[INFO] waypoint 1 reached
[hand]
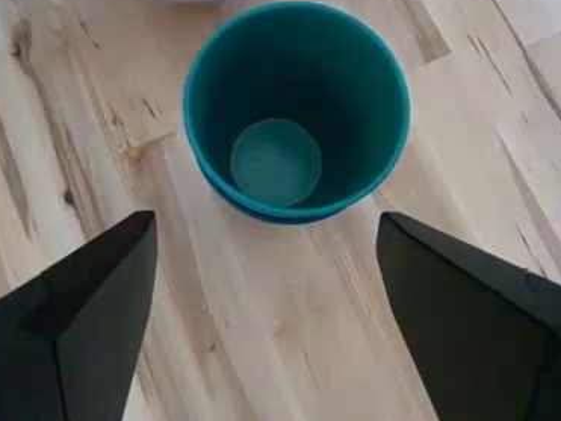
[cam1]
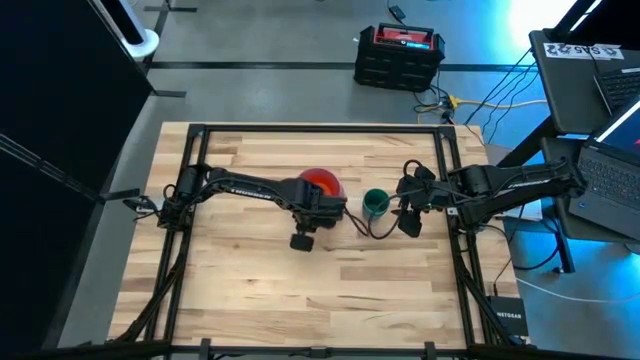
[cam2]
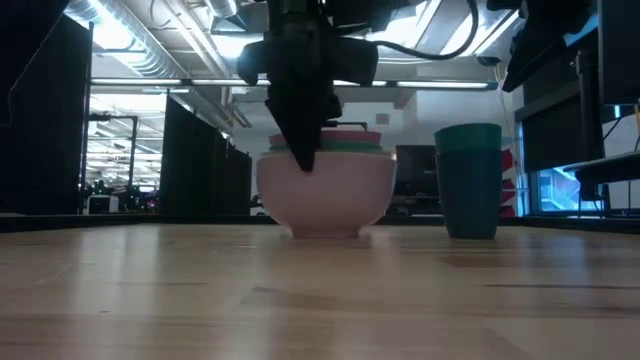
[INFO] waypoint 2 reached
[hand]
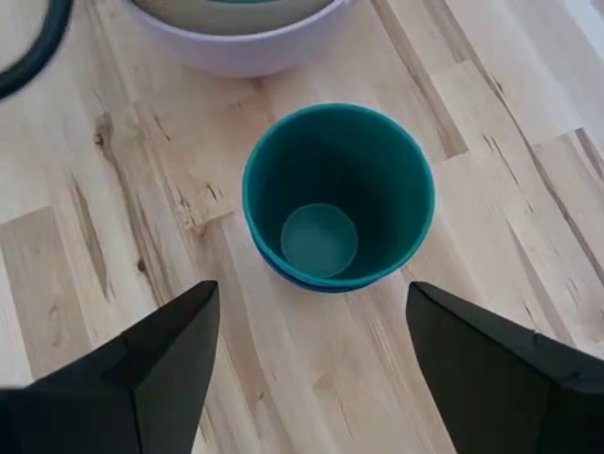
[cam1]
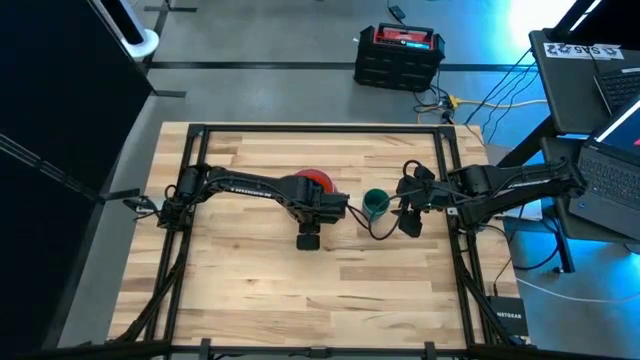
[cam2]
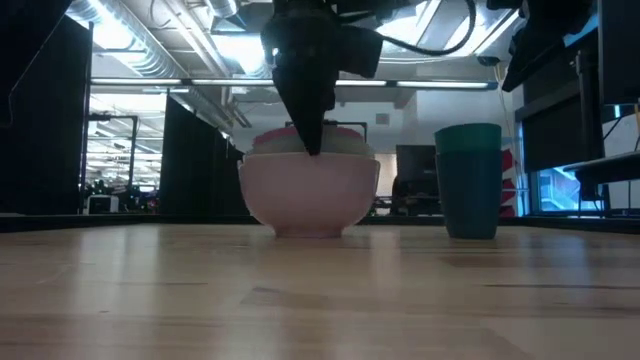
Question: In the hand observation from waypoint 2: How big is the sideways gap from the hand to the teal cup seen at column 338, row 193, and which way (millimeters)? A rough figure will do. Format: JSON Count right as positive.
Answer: {"right_mm": 29}

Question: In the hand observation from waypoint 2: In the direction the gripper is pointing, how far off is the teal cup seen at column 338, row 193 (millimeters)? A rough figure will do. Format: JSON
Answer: {"estimate_mm": 169}

